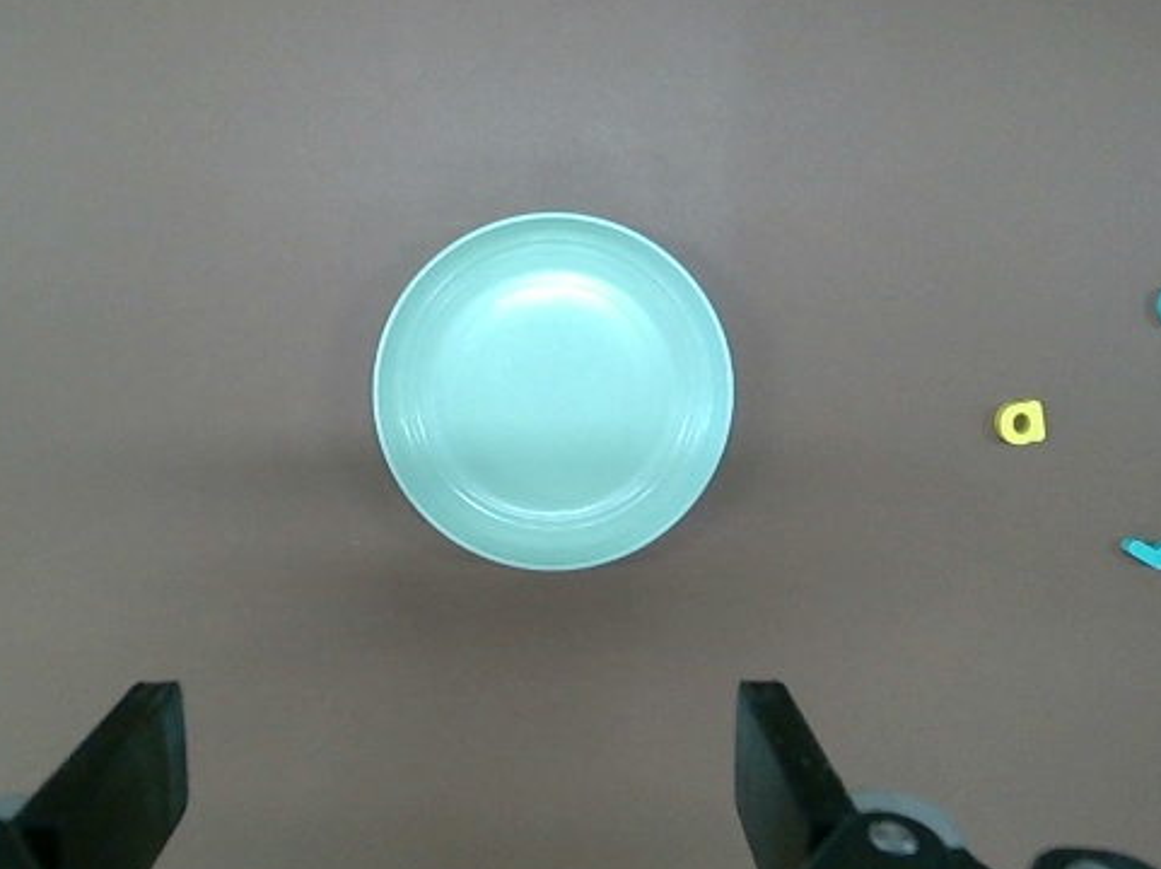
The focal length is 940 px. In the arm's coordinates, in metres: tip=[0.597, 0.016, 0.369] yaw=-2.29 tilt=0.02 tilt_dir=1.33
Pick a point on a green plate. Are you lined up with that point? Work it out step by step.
Green plate: pixel (553, 372)
Where the gripper would land: (518, 393)
Error right in the image ≈ 0.020 m
Error up in the image ≈ 0.011 m
Image right, in the arm's axes = (cos(yaw), sin(yaw)) = (cos(-2.29), sin(-2.29)) = (-0.659, -0.752)
Image up, in the arm's axes = (-sin(yaw), cos(yaw)) = (0.752, -0.659)
Move = error right · image right + error up · image up = 0.020 · (-0.659, -0.752) + 0.011 · (0.752, -0.659) = (-0.005, -0.022) m
Target = tip + move = (0.597, 0.016) + (-0.005, -0.022) = (0.592, -0.006) m
Length of the move = √((-0.005)² + (-0.022)²) = 0.023 m
Lined up (within 0.02 m)? 0.023 ≥ 0.02, so no
